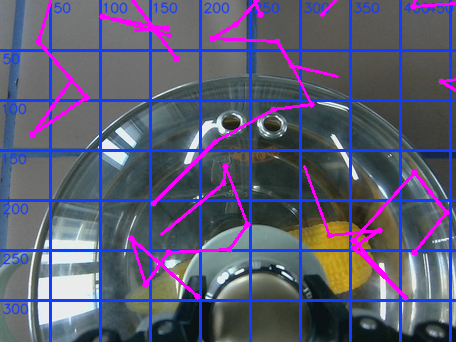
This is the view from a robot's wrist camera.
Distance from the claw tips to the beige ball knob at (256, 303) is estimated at 0.033 m.
